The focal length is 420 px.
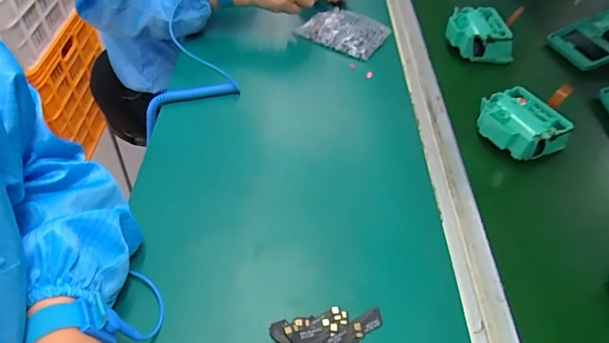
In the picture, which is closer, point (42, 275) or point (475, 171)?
point (42, 275)

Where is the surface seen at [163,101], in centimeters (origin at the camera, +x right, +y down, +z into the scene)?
(-17.1, -8.4, 49.3)

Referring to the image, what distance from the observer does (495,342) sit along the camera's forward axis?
1.093 ft

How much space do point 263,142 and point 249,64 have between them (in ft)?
0.434

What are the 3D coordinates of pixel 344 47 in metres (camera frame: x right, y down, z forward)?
(0.052, -0.170, 0.602)

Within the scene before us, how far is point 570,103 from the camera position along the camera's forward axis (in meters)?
0.574

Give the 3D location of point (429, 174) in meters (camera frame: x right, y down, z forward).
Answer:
(0.126, 0.004, 0.449)

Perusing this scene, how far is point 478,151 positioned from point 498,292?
0.194 metres

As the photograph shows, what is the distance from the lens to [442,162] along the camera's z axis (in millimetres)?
468

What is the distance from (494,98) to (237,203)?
0.330 meters

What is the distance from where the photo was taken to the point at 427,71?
58.6 centimetres

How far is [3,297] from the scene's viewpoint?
211 millimetres

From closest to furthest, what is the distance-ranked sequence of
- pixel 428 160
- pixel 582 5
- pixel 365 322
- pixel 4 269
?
pixel 4 269
pixel 365 322
pixel 428 160
pixel 582 5

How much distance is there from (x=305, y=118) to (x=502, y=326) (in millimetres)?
351

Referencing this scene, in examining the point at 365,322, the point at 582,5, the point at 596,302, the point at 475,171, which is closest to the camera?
the point at 365,322

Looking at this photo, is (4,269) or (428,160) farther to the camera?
(428,160)

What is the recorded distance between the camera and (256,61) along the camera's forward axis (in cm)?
63.6

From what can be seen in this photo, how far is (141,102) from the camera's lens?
28.20 inches

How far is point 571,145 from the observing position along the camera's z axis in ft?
1.688

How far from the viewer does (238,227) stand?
0.551 meters

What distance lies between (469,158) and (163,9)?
425mm

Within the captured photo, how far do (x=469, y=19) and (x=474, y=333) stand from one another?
45.8 cm

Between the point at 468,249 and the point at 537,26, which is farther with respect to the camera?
the point at 537,26
